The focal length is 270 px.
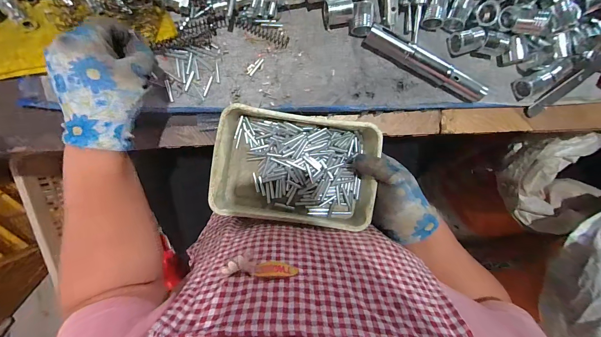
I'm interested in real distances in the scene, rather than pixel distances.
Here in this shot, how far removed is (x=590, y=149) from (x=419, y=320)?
0.524m

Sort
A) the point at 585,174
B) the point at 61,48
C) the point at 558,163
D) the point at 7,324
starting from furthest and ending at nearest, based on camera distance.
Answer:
1. the point at 7,324
2. the point at 585,174
3. the point at 558,163
4. the point at 61,48

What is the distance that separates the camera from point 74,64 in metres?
0.230

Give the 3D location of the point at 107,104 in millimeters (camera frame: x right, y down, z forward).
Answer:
(-173, -58, 244)

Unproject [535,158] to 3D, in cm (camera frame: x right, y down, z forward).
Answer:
(43.7, -1.8, 50.7)

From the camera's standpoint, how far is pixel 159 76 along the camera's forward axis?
349 mm

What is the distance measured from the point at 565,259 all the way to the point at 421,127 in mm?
338

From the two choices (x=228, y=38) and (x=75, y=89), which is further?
(x=228, y=38)

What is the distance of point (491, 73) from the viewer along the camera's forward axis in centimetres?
39.9

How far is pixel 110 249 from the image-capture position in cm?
29.5

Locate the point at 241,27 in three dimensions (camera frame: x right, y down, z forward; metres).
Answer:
(-0.078, -0.188, 0.363)

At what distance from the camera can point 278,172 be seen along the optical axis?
0.368 meters

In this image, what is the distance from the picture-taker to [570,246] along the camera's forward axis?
45.4 cm

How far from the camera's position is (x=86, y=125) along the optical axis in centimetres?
24.4

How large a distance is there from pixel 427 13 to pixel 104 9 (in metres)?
0.414

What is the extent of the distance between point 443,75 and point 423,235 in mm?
214

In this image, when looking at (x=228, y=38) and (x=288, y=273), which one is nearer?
(x=288, y=273)

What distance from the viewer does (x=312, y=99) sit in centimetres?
37.2

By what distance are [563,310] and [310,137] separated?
0.472 m

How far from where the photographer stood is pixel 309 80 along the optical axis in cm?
37.6

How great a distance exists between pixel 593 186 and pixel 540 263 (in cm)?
24.3

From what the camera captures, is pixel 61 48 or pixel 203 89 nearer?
pixel 61 48

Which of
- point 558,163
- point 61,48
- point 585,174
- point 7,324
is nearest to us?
point 61,48
